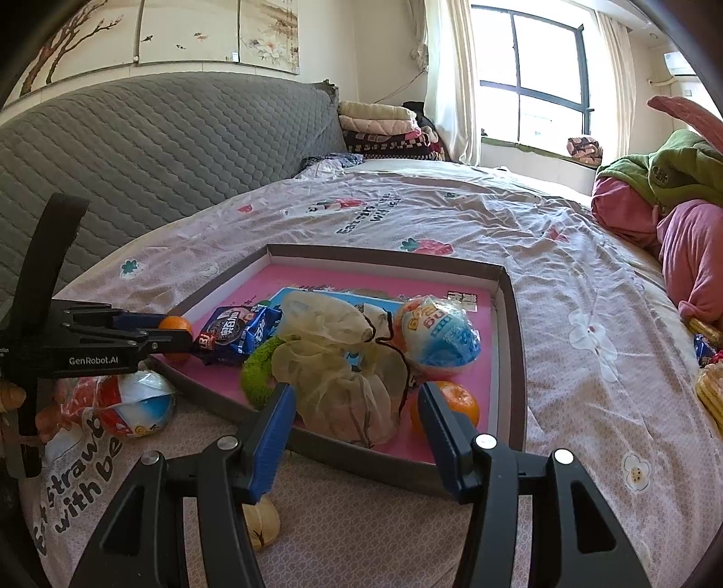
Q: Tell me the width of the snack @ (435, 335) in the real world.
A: 48mm
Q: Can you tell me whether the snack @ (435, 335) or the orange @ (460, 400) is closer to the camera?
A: the orange
